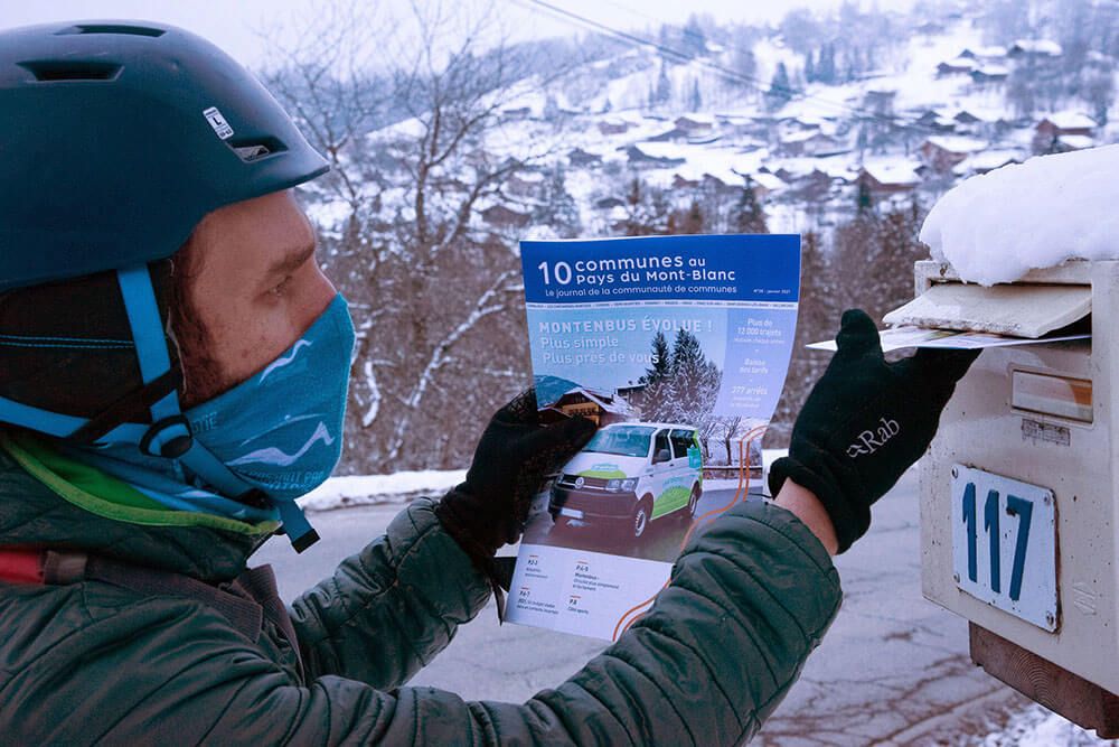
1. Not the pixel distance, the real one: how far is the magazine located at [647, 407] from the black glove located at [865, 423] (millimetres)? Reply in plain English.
My estimate is 178mm.
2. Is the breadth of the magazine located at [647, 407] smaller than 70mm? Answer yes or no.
No.
